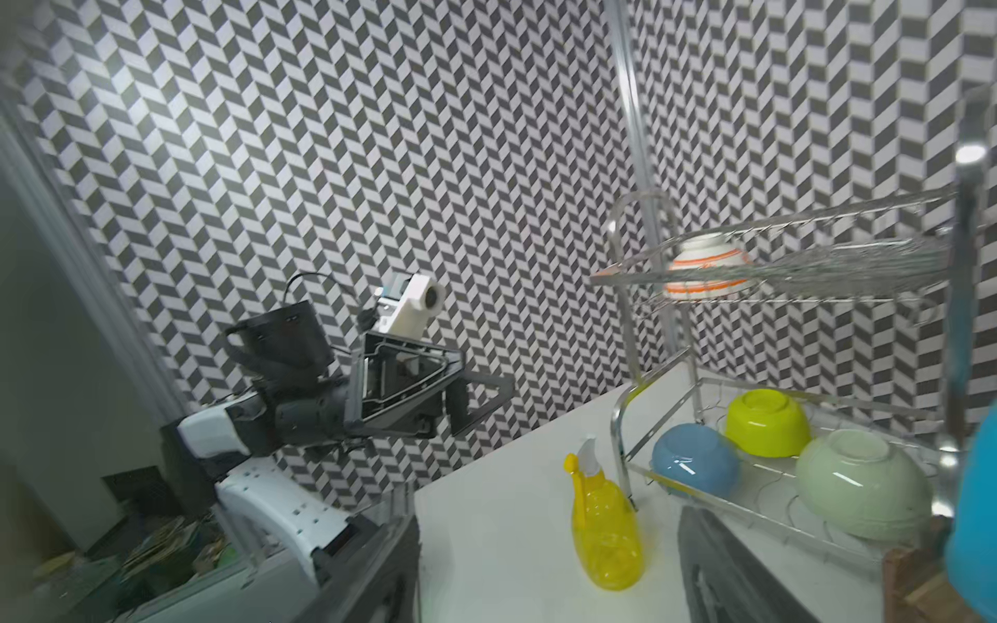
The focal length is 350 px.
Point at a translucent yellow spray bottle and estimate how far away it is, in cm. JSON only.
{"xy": [606, 528], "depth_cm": 39.9}
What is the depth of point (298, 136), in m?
0.590
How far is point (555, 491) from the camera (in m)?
0.585
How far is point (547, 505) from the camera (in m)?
0.561
